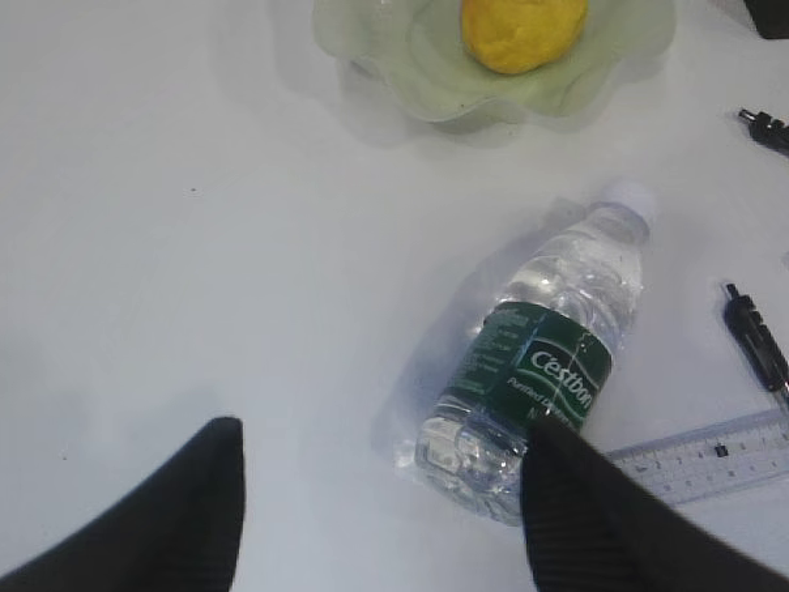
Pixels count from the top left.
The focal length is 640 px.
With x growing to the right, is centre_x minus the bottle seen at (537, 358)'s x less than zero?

Yes.

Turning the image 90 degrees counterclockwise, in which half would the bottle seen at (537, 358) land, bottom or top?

Top.

